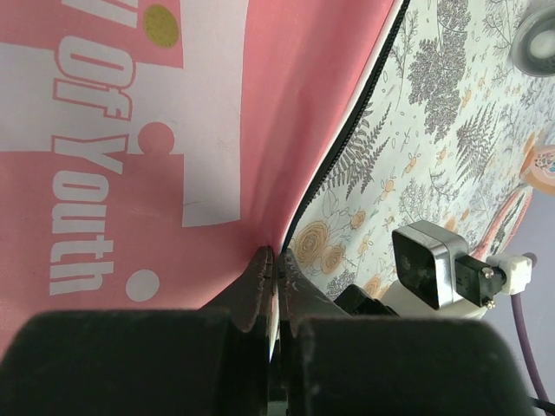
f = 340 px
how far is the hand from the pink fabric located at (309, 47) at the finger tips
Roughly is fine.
Approximately 9 centimetres.

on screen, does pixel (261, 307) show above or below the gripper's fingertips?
Below.

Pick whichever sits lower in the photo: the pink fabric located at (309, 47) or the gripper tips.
The gripper tips.

